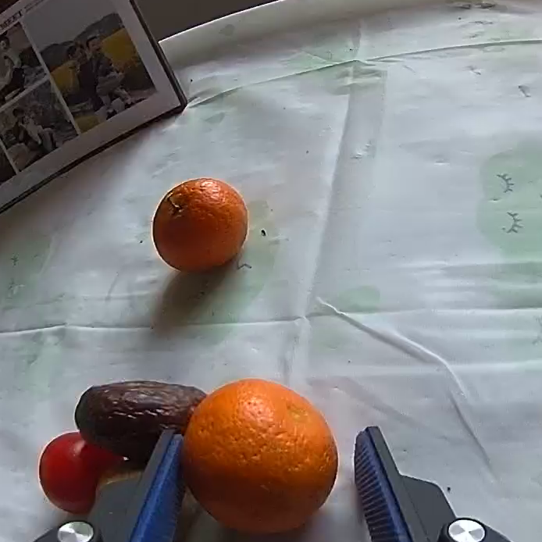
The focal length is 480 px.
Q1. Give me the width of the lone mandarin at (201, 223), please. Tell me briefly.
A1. 0.039 m wide.

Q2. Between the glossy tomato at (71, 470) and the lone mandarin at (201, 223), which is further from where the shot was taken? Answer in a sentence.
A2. That would be the lone mandarin.

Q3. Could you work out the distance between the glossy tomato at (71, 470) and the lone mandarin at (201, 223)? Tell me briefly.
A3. Around 0.100 m.

